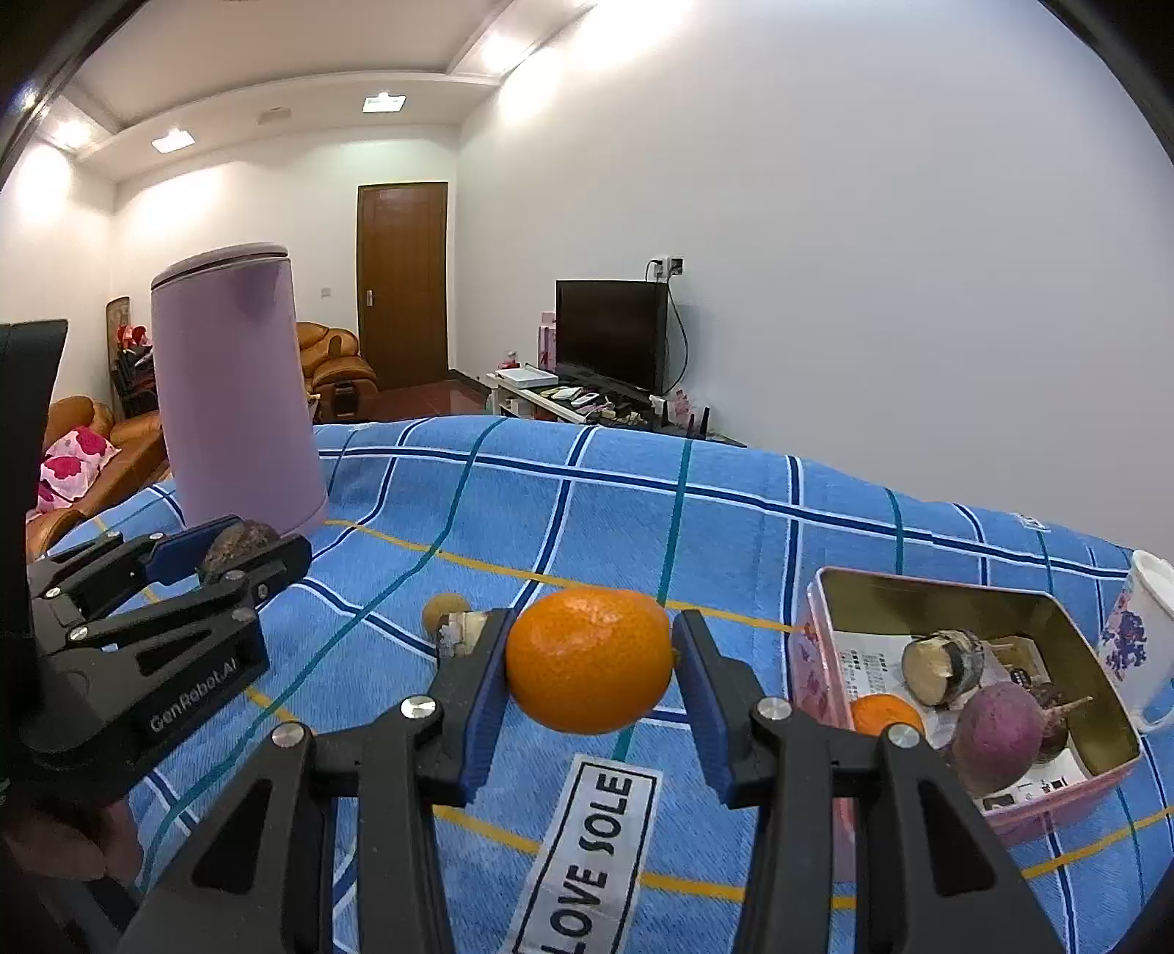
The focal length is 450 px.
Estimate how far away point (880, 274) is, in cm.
95.2
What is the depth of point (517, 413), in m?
2.303
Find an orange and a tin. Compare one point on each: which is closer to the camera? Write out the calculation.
Orange: at (589, 659), depth ≈ 9.3 cm
Tin: at (822, 610), depth ≈ 18.6 cm
Depths: 9.3 < 18.6
Answer: orange
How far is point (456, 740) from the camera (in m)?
0.069
